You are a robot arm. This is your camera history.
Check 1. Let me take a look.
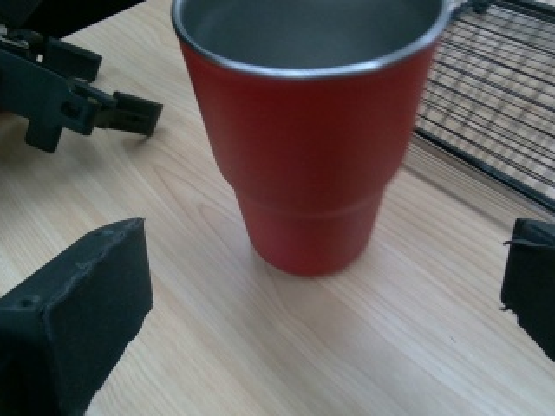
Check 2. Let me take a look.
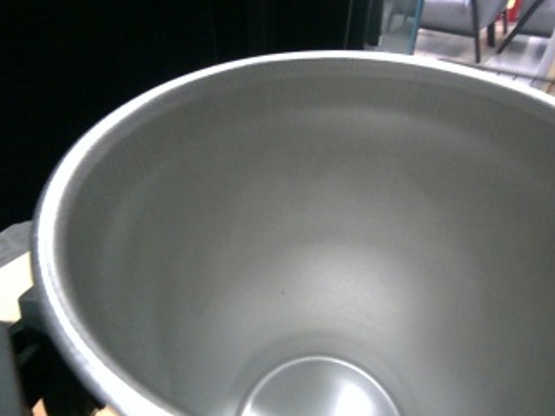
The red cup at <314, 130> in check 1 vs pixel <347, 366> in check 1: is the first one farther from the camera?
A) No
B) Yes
A)
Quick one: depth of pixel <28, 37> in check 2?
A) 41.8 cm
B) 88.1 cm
B)
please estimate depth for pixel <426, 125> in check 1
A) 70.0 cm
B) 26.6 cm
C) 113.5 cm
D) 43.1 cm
B)
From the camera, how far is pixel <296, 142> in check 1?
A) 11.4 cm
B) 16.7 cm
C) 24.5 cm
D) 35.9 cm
A)
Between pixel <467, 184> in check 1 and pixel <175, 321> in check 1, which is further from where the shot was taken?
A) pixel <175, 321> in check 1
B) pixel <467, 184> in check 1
B)
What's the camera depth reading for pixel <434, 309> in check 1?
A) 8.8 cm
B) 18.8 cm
B)
